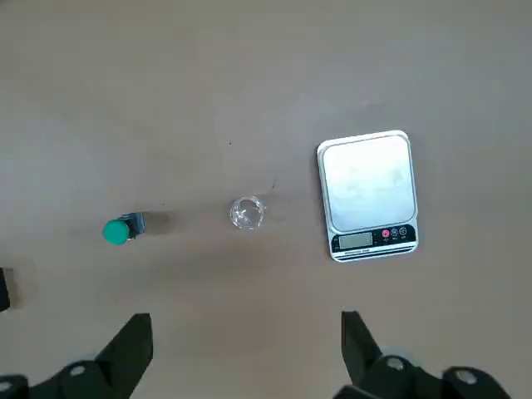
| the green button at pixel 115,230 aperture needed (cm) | 4.1 |
